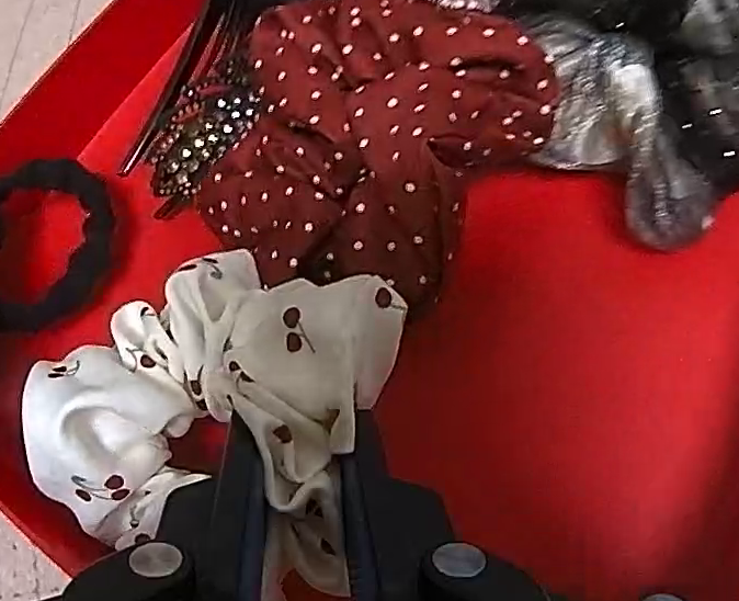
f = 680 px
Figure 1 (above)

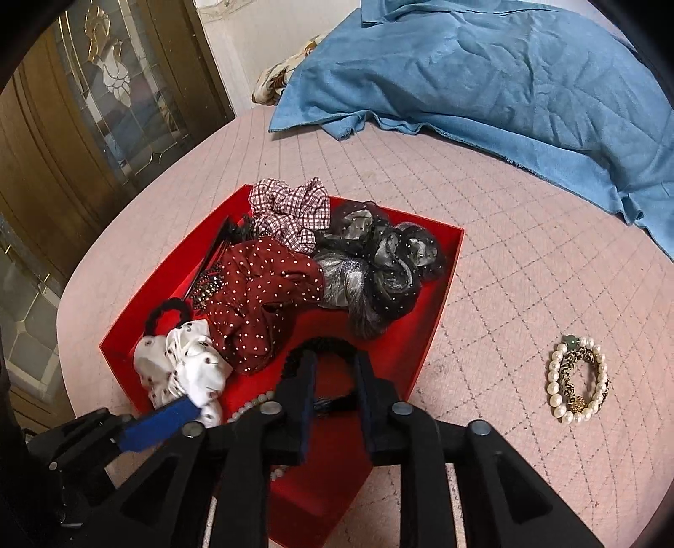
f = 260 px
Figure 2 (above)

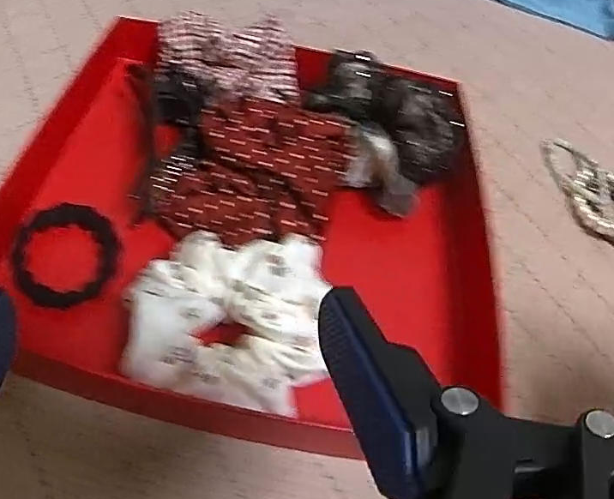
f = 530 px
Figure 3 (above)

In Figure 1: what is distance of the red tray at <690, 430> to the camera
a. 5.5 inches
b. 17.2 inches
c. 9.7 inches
a

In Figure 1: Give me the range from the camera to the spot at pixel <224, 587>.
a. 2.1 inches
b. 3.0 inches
b

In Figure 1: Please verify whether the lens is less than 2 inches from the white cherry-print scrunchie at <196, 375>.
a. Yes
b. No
b

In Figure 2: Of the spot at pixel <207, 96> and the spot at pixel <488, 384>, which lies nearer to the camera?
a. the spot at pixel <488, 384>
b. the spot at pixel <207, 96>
a

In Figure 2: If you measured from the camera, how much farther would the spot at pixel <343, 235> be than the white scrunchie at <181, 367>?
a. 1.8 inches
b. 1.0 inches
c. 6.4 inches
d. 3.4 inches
a

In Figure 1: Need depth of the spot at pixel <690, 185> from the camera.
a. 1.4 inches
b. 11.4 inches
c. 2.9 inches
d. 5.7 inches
d

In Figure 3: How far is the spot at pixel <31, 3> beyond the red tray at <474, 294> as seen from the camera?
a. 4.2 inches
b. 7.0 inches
a

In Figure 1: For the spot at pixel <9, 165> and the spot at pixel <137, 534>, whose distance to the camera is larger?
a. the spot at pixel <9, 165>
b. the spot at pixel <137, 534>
a

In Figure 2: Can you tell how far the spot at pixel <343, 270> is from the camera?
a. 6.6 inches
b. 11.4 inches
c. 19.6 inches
a

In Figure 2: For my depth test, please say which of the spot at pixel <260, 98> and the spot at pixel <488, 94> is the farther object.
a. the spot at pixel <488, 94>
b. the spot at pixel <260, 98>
b

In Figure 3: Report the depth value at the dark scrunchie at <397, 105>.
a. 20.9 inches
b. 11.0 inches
b

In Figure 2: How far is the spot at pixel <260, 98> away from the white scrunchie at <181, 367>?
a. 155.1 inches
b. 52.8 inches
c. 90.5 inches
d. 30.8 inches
d

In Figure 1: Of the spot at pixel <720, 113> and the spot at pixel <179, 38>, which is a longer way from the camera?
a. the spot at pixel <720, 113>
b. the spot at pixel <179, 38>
b

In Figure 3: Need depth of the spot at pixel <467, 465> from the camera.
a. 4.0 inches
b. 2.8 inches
b

